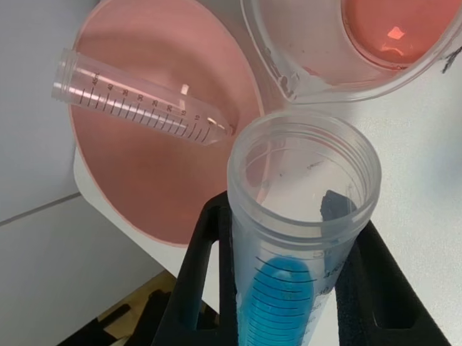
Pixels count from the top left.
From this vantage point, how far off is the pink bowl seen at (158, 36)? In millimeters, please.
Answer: 256mm
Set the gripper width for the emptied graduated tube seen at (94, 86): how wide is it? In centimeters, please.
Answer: 2.7cm
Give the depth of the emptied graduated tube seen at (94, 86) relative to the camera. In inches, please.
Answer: 9.2in
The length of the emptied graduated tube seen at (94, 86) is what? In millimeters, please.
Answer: 112mm
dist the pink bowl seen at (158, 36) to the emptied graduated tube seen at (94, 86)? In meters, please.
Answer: 0.055m
